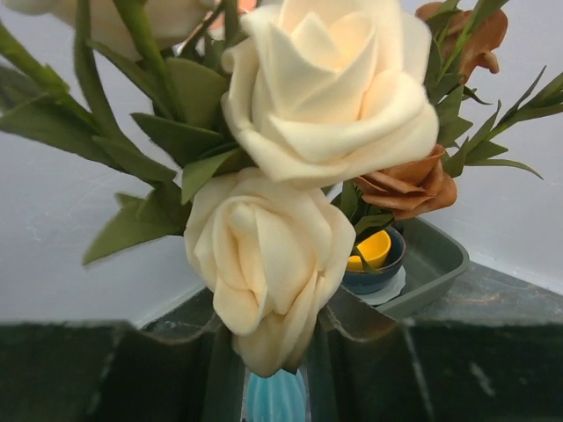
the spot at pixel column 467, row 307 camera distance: 0.49 m.
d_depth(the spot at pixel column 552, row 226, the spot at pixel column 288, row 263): 0.41 m.
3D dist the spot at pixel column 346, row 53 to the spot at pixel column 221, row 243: 0.06 m.
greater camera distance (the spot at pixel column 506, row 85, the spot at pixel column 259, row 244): The spot at pixel column 506, row 85.
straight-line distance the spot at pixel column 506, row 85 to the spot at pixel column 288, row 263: 0.53 m.
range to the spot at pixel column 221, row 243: 0.09 m.
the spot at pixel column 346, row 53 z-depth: 0.08 m.
